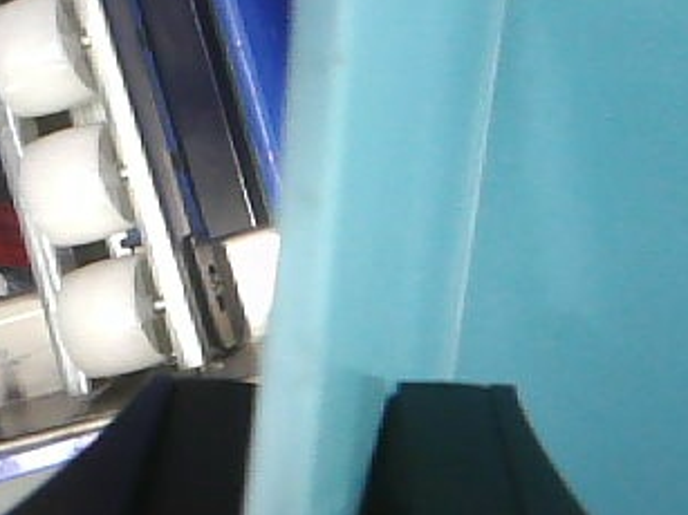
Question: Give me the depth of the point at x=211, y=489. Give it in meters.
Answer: I'd estimate 0.099 meters.

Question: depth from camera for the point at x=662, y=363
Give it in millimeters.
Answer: It's 182 millimeters away.

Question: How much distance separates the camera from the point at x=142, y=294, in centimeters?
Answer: Roughly 27.4 centimeters from the viewpoint.

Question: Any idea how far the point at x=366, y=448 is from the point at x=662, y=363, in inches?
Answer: Just about 3.5 inches.

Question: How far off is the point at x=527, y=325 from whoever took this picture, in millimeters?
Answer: 183 millimeters, roughly.

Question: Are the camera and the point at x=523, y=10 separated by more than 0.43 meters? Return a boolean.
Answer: False

